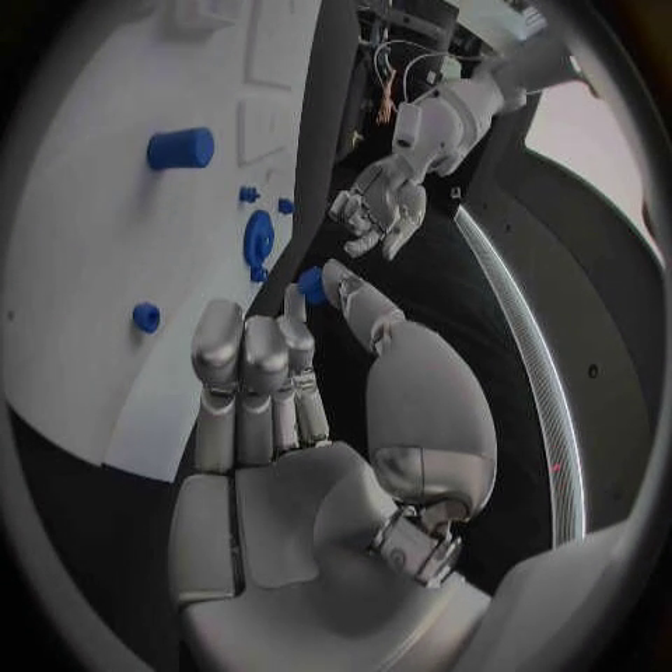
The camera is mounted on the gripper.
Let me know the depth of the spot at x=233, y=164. 134 millimeters.
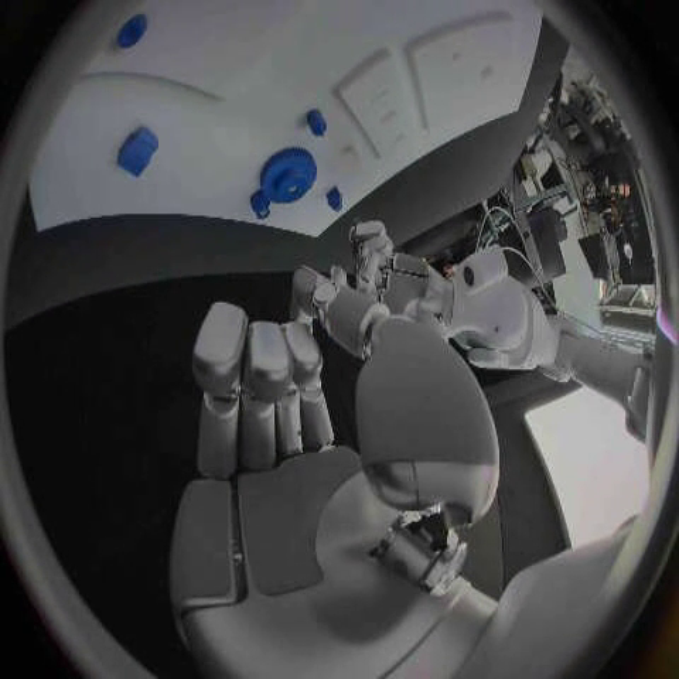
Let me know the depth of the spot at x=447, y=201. 400 millimeters.
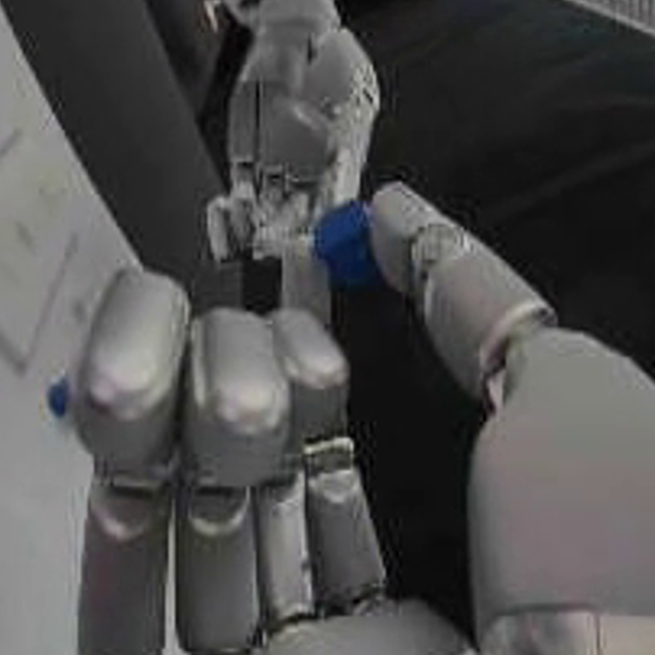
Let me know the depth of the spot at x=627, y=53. 1371 millimeters.
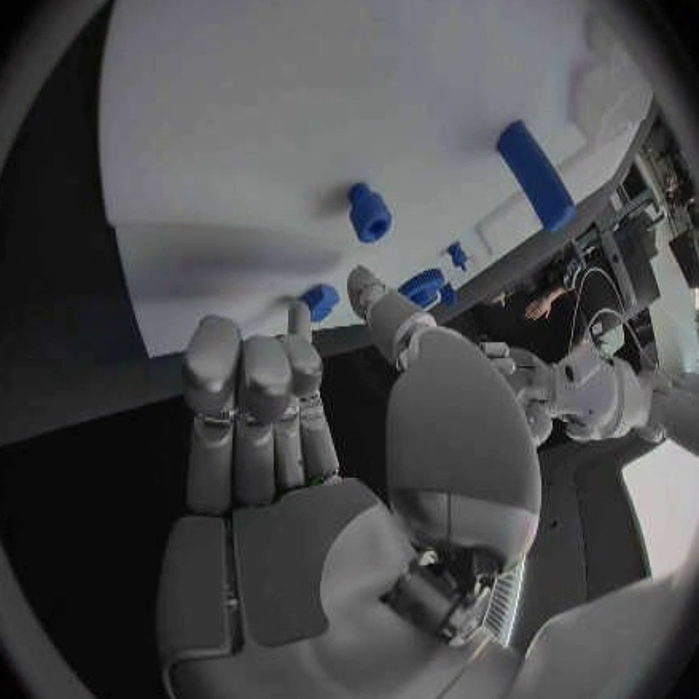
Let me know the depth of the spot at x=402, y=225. 112 millimeters.
